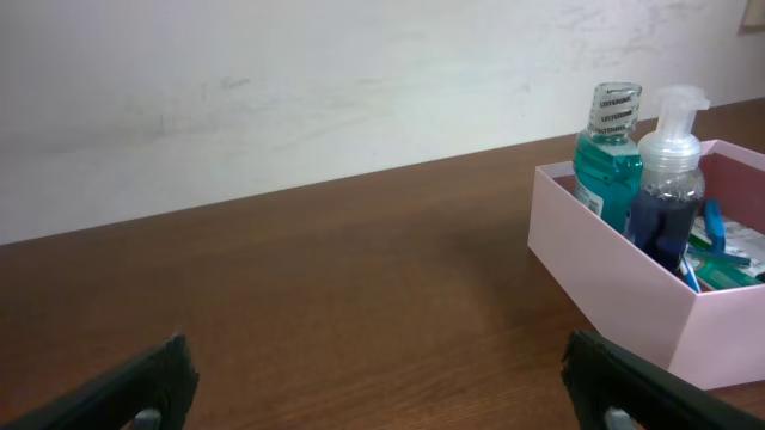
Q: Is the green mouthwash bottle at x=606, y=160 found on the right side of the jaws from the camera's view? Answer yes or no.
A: Yes.
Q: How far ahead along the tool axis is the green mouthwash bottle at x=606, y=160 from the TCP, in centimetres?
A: 20.9cm.
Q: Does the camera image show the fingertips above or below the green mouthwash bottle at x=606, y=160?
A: Below.
